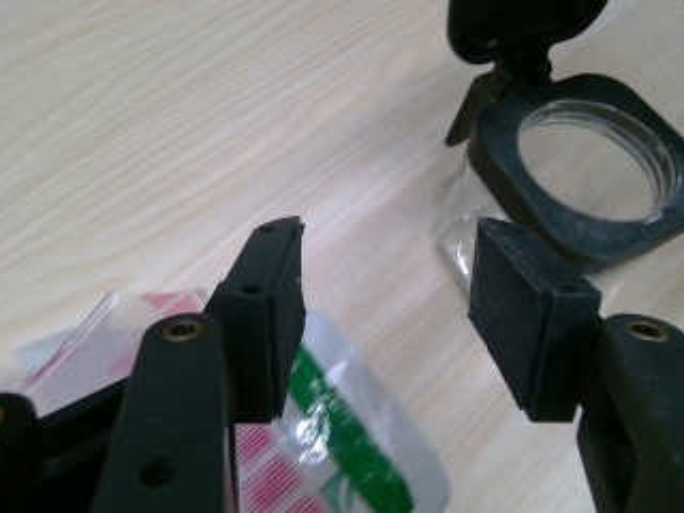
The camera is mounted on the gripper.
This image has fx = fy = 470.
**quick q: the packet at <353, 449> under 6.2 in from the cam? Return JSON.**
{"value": true}

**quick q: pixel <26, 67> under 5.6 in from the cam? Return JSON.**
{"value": false}

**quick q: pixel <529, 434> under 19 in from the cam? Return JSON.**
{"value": true}

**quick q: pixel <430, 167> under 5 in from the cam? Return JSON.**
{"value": false}

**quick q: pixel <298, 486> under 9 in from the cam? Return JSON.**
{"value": true}

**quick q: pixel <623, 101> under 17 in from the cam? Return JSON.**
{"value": true}

